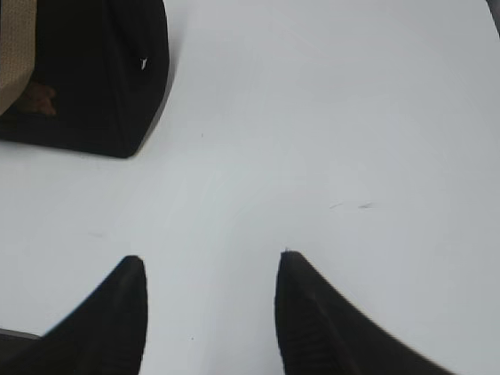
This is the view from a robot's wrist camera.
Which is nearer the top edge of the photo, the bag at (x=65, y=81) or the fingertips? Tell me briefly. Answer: The bag at (x=65, y=81) is closer to the top edge than the fingertips.
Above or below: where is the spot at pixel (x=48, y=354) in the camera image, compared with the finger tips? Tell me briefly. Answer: The spot at pixel (x=48, y=354) appears below the finger tips in the camera image.
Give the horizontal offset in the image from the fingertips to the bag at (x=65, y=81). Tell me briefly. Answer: Close to 11.7cm to the left.
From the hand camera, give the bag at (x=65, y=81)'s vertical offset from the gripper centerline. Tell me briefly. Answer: 1.0cm up in the wrist view.
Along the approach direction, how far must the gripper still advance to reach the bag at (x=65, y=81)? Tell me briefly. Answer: Around 27.3cm to go.
